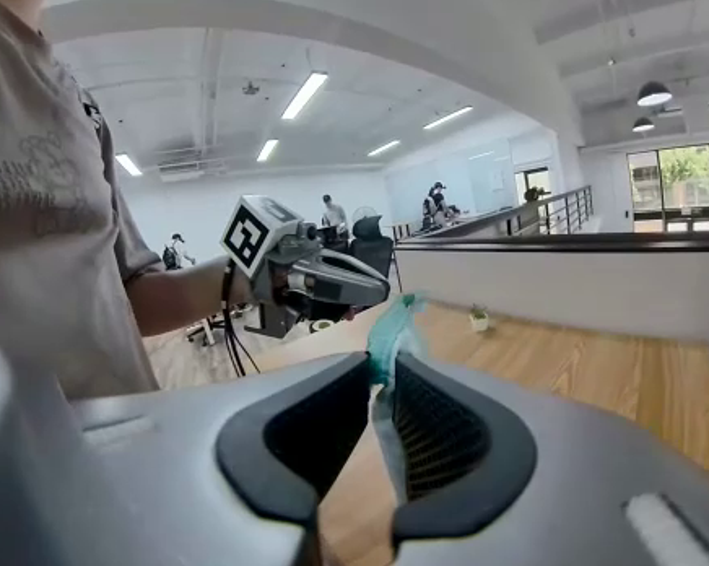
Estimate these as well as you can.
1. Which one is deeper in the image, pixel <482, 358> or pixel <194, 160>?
Pixel <194, 160>
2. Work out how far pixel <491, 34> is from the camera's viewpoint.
4.8 feet
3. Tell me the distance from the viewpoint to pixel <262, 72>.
8.9 feet
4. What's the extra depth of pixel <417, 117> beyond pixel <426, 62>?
12.6 feet
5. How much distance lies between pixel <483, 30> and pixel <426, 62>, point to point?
3.9 feet
